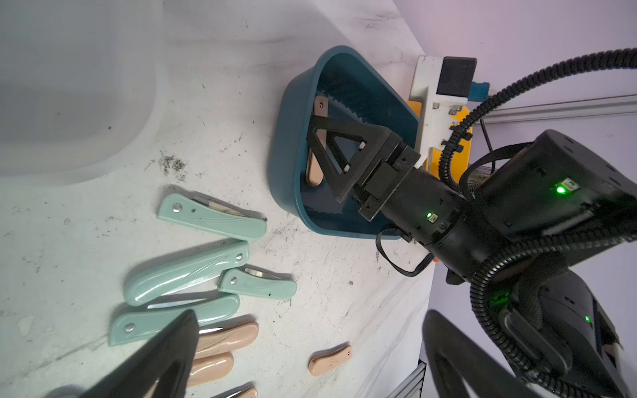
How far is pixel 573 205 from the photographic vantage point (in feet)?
0.437

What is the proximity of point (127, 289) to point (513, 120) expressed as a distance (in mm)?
870

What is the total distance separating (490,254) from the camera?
177mm

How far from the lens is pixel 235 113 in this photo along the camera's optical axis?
20.6 cm

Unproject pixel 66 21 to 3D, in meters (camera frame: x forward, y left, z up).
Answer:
(0.131, 0.146, 0.097)

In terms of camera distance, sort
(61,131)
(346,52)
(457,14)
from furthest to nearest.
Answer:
(457,14), (346,52), (61,131)

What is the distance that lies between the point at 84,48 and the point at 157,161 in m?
0.072

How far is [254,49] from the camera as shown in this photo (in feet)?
0.689

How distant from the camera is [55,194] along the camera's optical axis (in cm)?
13.7

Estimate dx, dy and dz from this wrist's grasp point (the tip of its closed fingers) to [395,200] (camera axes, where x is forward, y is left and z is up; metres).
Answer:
(0.100, -0.072, 0.047)

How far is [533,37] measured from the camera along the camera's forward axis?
0.398 meters

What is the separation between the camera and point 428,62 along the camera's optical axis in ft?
0.620

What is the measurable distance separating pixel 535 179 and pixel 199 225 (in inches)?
9.60

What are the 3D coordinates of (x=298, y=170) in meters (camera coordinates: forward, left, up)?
(0.182, 0.012, 0.019)

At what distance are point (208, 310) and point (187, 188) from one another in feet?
0.342

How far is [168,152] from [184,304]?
0.120 meters

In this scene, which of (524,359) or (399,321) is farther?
(399,321)

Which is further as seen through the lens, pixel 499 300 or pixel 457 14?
pixel 457 14

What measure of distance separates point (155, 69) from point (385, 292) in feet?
1.566

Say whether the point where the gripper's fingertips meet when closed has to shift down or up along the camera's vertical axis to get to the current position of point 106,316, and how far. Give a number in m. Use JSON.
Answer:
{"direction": "down", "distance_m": 0.031}

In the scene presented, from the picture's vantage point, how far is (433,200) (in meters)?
0.191

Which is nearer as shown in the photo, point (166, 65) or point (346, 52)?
point (166, 65)

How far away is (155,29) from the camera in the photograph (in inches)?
6.29

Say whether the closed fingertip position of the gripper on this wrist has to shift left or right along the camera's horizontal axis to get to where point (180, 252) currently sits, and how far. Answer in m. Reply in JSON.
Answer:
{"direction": "left", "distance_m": 0.112}

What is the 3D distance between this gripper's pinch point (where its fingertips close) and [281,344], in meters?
0.224

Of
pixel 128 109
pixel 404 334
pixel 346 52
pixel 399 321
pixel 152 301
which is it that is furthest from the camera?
pixel 404 334

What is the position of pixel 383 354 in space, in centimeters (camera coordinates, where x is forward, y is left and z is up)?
(48.7, -15.4, -32.2)
